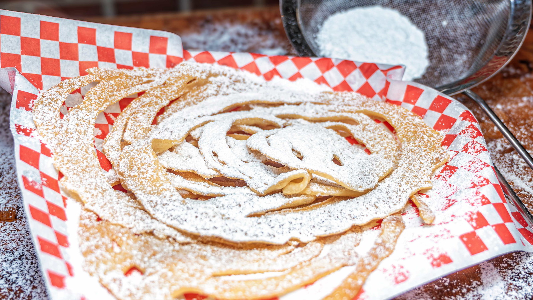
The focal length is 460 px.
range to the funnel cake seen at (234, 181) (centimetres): 24.1
